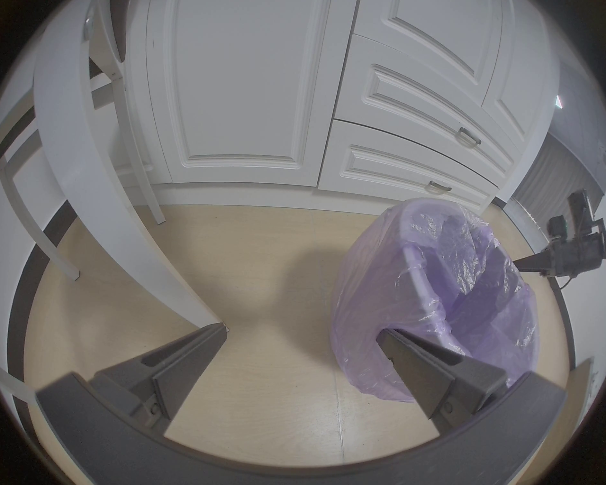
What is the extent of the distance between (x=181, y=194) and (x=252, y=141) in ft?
0.906

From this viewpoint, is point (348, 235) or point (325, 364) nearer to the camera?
point (325, 364)

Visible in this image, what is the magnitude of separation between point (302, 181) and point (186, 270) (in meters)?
0.352

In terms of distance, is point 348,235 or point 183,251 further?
point 348,235

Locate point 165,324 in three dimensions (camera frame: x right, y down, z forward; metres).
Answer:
(-0.259, 0.153, 0.235)

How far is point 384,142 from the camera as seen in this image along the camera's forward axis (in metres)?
0.342

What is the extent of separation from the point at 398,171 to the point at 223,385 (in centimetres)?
61.0

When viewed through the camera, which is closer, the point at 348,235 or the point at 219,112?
the point at 219,112

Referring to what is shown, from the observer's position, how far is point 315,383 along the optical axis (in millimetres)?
224

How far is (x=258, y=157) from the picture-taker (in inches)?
14.27

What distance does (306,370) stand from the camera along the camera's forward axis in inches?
9.33

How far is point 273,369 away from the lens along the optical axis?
231mm

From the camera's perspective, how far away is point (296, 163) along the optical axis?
38.2cm

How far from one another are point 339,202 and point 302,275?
25.7 cm

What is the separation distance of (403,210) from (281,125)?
1.028 ft

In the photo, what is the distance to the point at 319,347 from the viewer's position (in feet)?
0.871

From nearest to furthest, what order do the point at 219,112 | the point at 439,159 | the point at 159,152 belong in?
the point at 219,112 < the point at 159,152 < the point at 439,159

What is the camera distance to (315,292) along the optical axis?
33.4cm

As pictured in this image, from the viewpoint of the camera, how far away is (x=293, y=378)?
227mm

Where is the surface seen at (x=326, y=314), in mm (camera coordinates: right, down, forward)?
(46, 141, 311)

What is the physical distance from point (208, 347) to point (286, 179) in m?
0.405

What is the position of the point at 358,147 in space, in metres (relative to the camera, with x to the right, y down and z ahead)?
(0.134, -0.226, 0.355)

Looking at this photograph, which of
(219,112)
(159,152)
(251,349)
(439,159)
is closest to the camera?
(251,349)
